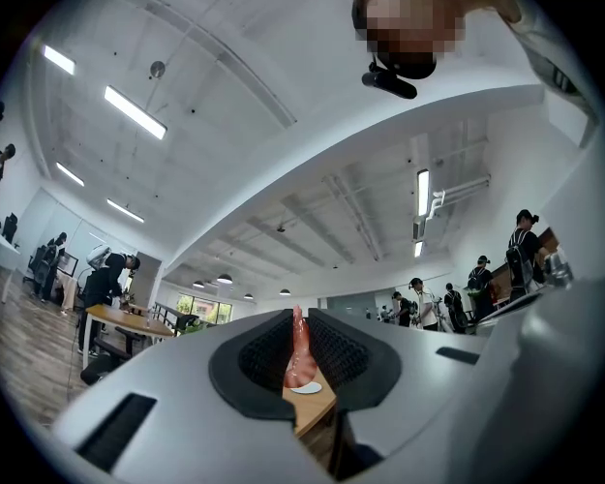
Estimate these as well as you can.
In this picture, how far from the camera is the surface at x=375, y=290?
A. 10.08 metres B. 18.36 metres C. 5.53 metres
C
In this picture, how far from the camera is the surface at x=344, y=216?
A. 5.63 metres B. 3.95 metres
B
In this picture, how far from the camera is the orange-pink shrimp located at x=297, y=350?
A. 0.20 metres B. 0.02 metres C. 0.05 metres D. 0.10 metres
D
